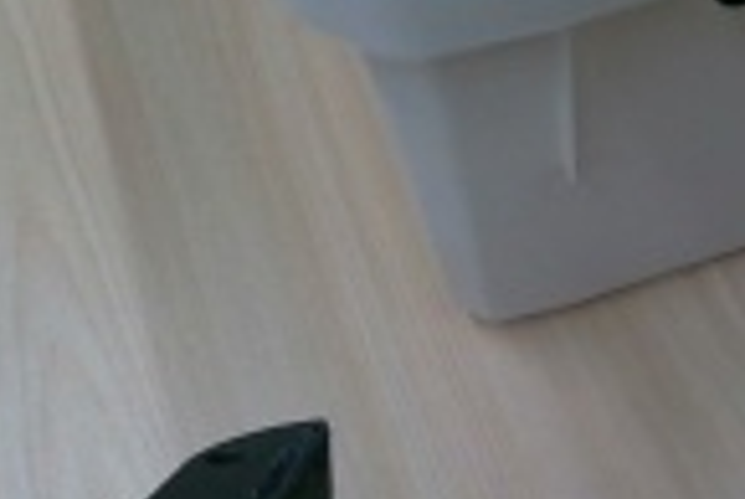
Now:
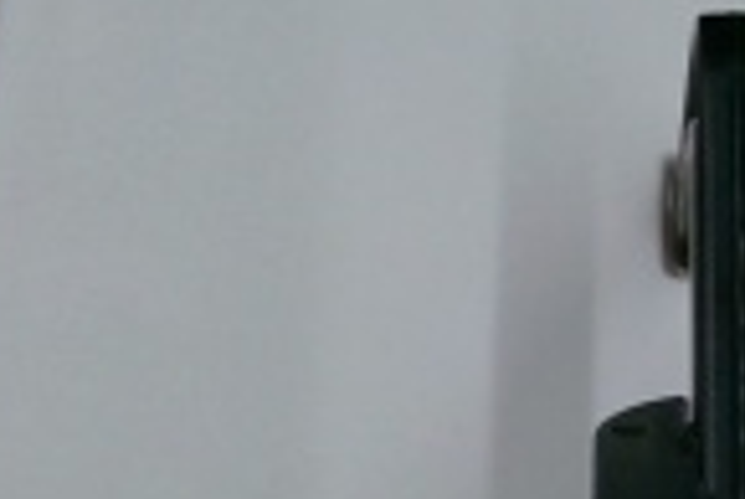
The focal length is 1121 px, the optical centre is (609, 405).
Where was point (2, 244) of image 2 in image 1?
out of view
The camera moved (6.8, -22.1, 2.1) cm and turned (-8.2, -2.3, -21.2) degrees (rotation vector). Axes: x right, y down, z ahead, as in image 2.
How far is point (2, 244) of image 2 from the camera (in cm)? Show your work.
In image 1: out of view, so can't triangulate
Depth by eye: about 11.4 cm
